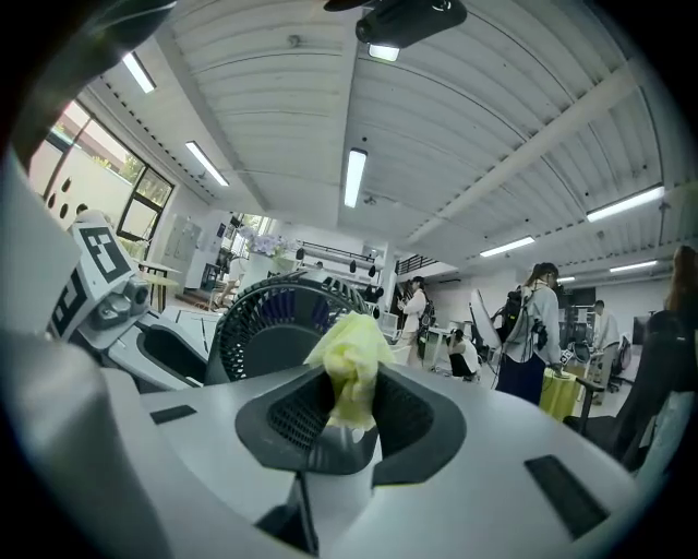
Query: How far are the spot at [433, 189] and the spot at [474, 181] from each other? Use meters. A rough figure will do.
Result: 0.64 m.
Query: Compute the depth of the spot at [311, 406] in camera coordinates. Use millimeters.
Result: 77 mm.
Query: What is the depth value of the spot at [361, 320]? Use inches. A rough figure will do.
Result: 4 in.
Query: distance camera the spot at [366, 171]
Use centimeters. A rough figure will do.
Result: 224 cm.
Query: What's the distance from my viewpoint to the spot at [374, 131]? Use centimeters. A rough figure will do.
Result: 153 cm.
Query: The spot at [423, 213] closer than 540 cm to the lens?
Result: Yes.
